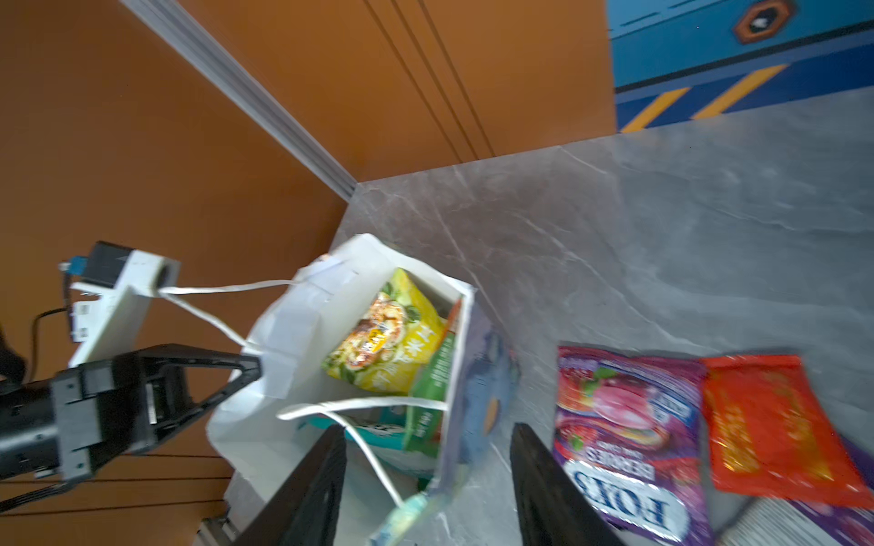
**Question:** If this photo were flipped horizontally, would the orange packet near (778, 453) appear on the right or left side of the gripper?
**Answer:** Left

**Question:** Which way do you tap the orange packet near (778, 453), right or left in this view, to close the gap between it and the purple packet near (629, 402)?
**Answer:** Left

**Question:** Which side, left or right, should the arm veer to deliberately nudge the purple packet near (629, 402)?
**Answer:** Right

